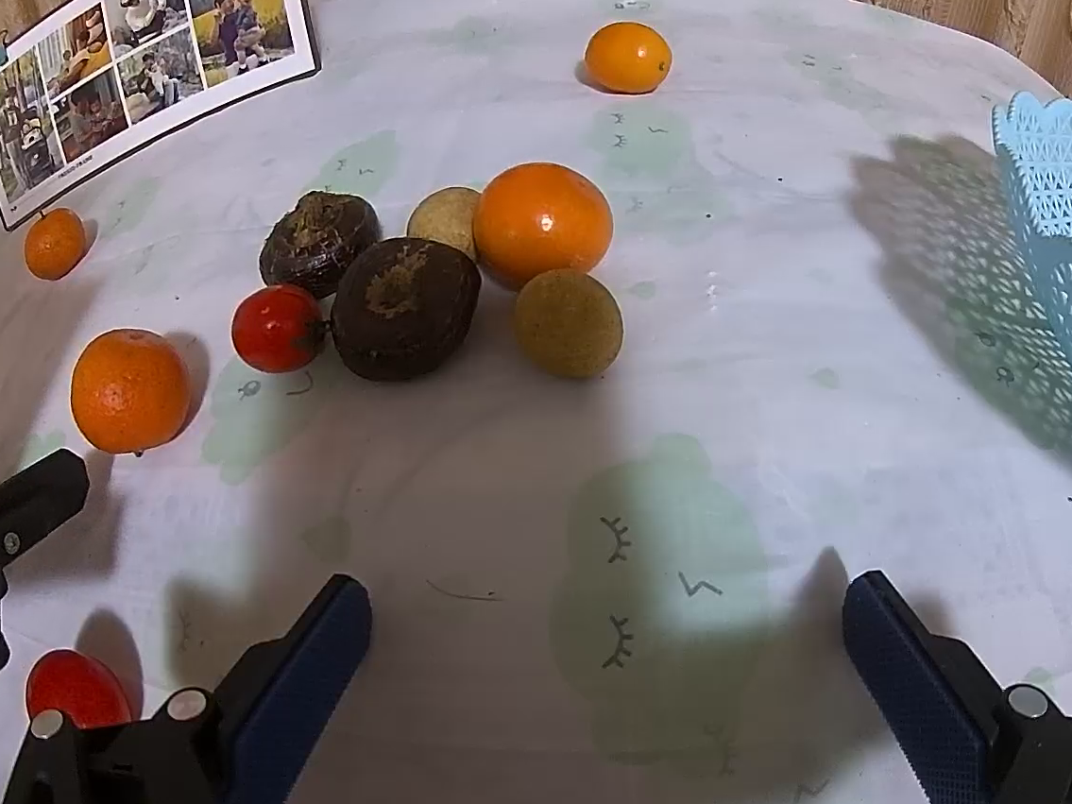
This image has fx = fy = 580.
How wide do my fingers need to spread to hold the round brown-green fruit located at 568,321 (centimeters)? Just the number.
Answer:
2.7
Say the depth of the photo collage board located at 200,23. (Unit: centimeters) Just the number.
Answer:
25.1
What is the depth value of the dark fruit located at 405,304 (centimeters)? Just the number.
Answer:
13.8
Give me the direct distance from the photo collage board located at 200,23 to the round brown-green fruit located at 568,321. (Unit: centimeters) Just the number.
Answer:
37.5
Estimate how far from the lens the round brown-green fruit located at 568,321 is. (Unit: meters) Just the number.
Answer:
0.136
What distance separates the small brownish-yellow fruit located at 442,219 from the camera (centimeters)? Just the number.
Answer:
15.6
